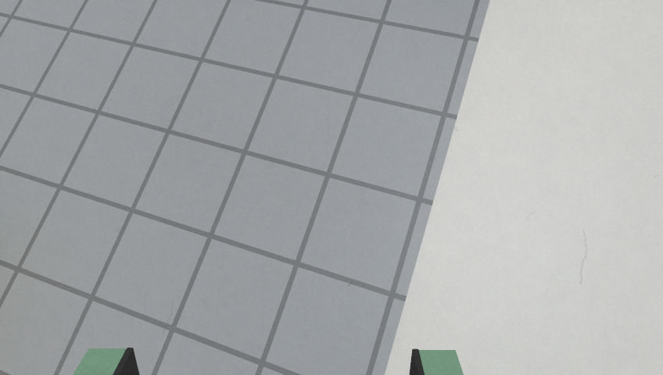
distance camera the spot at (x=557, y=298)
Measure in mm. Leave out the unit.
151
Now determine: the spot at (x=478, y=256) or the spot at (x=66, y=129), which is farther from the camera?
spot at (x=66, y=129)
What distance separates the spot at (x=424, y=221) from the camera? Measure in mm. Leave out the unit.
165
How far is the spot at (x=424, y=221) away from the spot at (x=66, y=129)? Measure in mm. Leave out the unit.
157
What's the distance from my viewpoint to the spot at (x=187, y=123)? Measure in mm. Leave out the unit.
192
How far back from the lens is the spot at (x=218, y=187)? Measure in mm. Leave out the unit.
181
